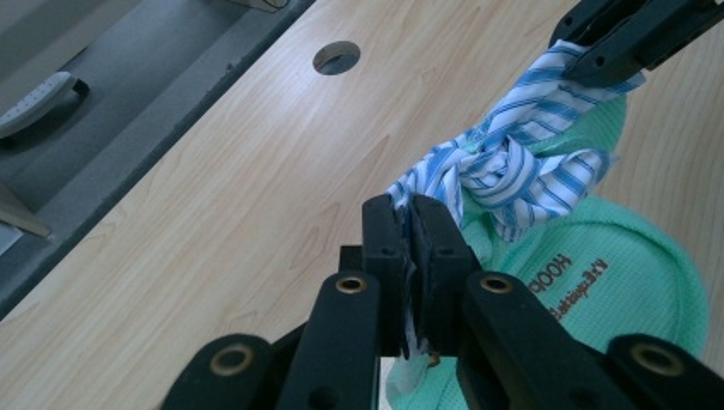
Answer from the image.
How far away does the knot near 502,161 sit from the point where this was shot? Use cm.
Estimated at 10.6cm.

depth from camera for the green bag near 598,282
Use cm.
21.1cm.

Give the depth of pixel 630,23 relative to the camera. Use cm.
Pixel 630,23 sits about 11.5cm away.

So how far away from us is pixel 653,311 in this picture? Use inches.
The depth is 8.0in.

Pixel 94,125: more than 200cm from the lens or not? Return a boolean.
false

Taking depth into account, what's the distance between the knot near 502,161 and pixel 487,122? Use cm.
Approximately 1.6cm.

